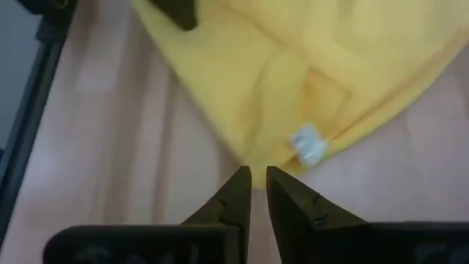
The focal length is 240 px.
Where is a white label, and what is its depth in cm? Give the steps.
Position in the image: (308, 144)
Edges: (297, 131), (320, 160)
Apparent size = sqrt((320 - 297)^2 + (160 - 131)^2) = 37 px
Real size: about 2.4 cm
Distance = focal length * real size / apparent size = 240 * 2.4 / 37 = 15.6 cm
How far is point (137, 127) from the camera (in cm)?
17.7
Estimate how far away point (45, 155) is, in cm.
17.3
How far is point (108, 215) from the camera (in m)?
0.157
